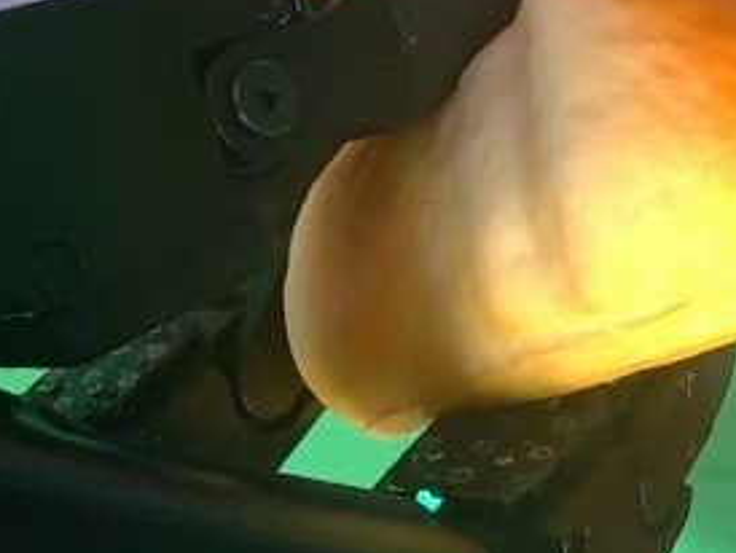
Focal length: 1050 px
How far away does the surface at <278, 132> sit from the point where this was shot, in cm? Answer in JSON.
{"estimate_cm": 11.3}
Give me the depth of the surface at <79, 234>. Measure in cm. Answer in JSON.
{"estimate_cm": 10.4}
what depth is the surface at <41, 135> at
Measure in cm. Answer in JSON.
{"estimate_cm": 10.1}
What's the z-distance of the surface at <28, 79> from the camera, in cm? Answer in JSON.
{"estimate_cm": 10.0}
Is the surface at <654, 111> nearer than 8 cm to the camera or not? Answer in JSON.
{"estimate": false}
